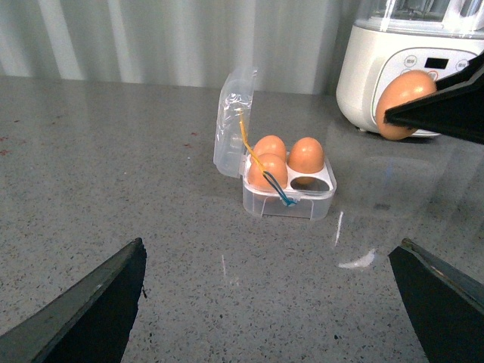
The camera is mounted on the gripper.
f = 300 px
gripper advance to level with the box at pixel (287, 198) - 0.178 m
gripper advance to level with the egg at pixel (404, 102) - 0.141 m
the egg at pixel (404, 102) side relative to gripper (left/right) - Right
the box at pixel (287, 198) horizontal side vs hand - Right
